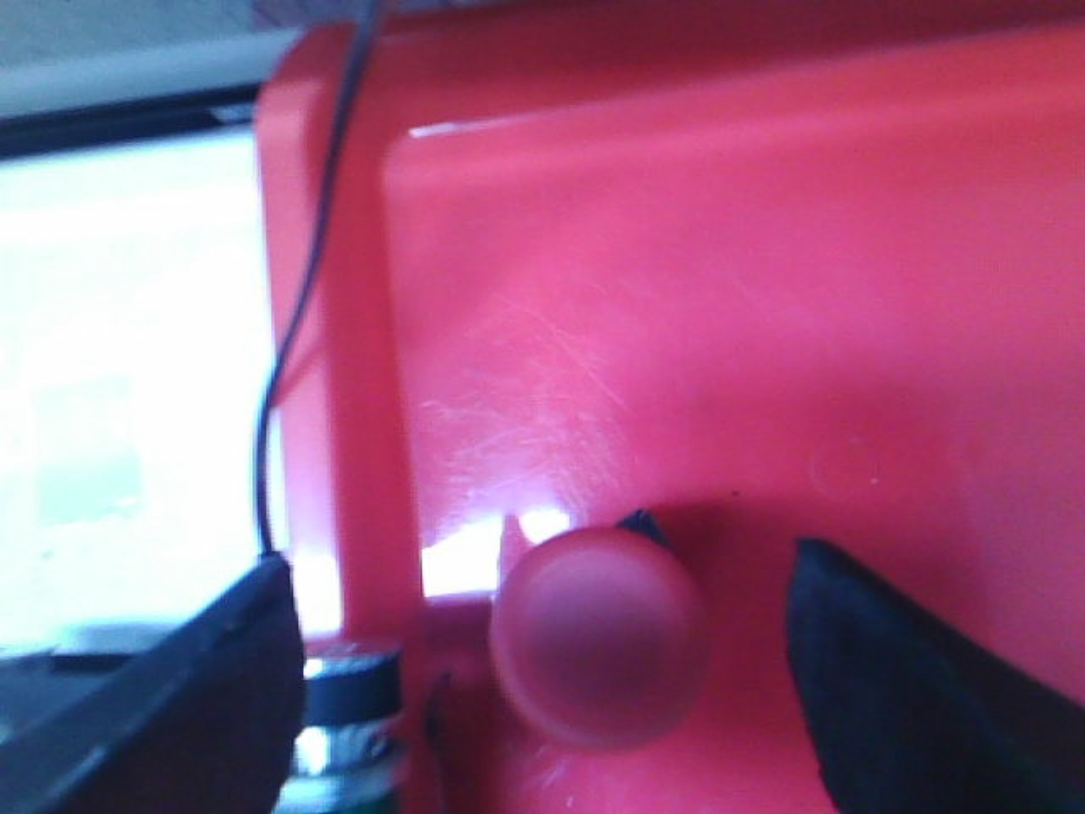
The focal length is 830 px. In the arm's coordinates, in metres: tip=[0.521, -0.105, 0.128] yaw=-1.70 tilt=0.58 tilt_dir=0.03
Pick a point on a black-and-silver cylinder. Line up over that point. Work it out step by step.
Black-and-silver cylinder: at (346, 721)
Going straight down, the gripper lands at: (572, 608)
Gap right in the image ≈ -0.042 m
Gap up in the image ≈ -0.019 m
Image right, in the arm's axes = (cos(yaw), sin(yaw)) = (cos(-1.70), sin(-1.70)) = (-0.129, -0.992)
Image up, in the arm's axes = (-sin(yaw), cos(yaw)) = (0.992, -0.129)
Move = gap right · image right + gap up · image up = -0.042 · (-0.129, -0.992) + (-0.019) · (0.992, -0.129) = (-0.013, 0.044) m
Target = tip + move = (0.521, -0.105) + (-0.013, 0.044) = (0.508, -0.061) m
Length of the move = √((-0.013)² + 0.044²) = 0.046 m
Already lined up (within 0.02 m)? 0.046 ≥ 0.02, so no
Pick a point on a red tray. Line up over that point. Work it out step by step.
Red tray: at (711, 306)
Going straight down, the gripper lands at: (572, 608)
Gap right in the image ≈ 0.033 m
Gap up in the image ≈ 0.074 m
Image right, in the arm's axes = (cos(yaw), sin(yaw)) = (cos(-1.70), sin(-1.70)) = (-0.129, -0.992)
Image up, in the arm's axes = (-sin(yaw), cos(yaw)) = (0.992, -0.129)
Move = gap right · image right + gap up · image up = 0.033 · (-0.129, -0.992) + 0.074 · (0.992, -0.129) = (0.069, -0.042) m
Target = tip + move = (0.521, -0.105) + (0.069, -0.042) = (0.590, -0.147) m
Length of the move = √(0.069² + (-0.042)²) = 0.081 m
Already lined up (within 0.02 m)? 0.081 ≥ 0.02, so no
